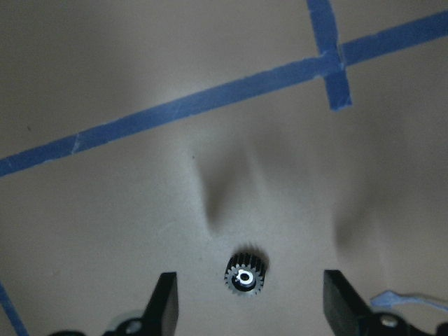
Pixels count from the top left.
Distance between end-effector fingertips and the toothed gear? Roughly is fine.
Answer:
Around 2 centimetres to the toothed gear.
